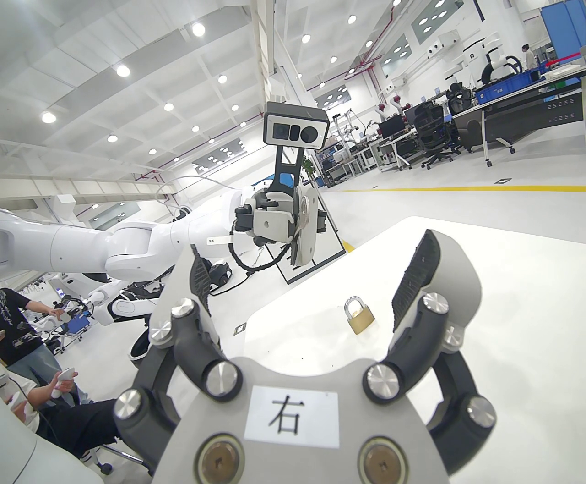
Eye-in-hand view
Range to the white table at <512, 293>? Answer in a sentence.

Looking through the camera, the white table at <512, 293> is about 0.29 meters away.

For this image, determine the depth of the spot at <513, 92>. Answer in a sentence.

The z-distance from the camera to the spot at <513, 92> is 2.07 meters.

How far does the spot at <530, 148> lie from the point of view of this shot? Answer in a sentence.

The distance between the lens and the spot at <530, 148> is 2.47 meters.

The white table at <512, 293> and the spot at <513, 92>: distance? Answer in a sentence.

The white table at <512, 293> and the spot at <513, 92> sit about 3.04 meters from each other.

